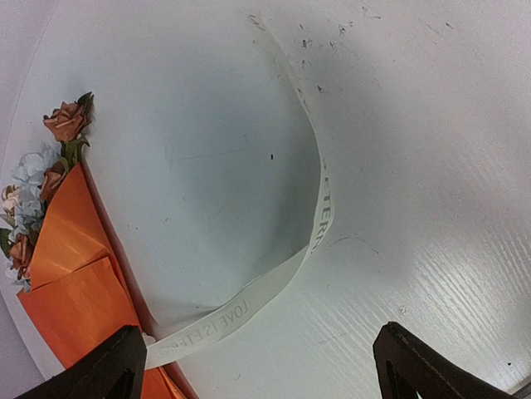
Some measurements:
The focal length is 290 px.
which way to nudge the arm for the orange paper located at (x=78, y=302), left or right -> left
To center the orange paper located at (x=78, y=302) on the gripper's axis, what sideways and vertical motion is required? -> left by 19.2 centimeters, down by 11.8 centimeters
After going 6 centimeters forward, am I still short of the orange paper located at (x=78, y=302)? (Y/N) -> Y
